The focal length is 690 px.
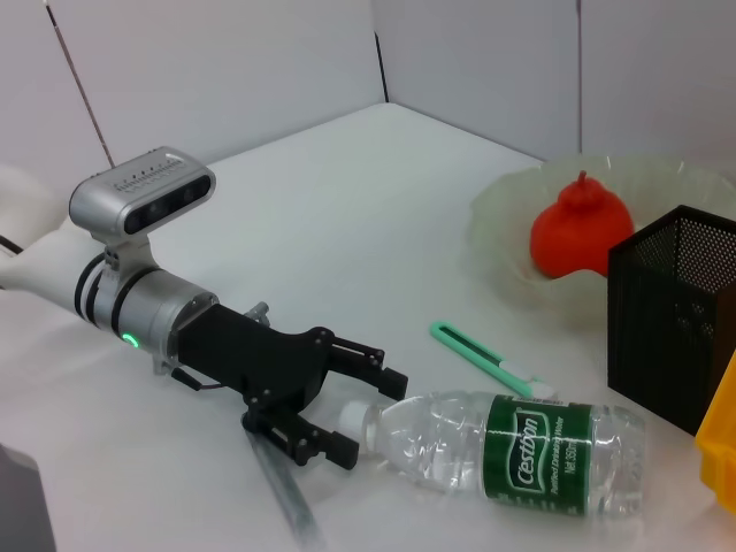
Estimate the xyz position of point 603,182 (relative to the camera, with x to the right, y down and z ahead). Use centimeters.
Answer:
(20.8, -8.7, 64.0)

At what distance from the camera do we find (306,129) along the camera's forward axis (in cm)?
99.8

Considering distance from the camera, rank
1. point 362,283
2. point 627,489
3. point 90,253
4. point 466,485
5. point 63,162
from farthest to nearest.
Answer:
point 63,162, point 362,283, point 90,253, point 466,485, point 627,489

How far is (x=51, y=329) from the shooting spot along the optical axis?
0.661 m

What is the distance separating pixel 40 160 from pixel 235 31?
0.286 meters

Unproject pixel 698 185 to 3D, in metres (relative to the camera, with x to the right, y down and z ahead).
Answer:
(0.269, -0.077, 0.587)

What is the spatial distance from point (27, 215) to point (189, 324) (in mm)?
156

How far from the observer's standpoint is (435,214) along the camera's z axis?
72.4 centimetres

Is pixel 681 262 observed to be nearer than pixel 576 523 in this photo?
No

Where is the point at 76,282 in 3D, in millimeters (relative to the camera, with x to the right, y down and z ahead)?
(-207, 3, 486)

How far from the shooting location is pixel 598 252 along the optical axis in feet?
1.828

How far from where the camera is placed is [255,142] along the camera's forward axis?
3.193 feet

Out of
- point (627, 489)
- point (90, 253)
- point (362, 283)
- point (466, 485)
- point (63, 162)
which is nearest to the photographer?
point (627, 489)

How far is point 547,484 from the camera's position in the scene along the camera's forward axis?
1.218 ft

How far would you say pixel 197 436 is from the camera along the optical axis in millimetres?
505

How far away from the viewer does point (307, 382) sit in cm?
43.8

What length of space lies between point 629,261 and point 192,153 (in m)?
0.681

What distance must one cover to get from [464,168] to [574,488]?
1.638 ft

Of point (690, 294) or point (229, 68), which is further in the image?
point (229, 68)

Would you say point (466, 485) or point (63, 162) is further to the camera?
point (63, 162)

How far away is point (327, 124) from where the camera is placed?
39.46 inches

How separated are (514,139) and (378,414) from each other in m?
0.475

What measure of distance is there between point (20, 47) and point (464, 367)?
0.625 meters
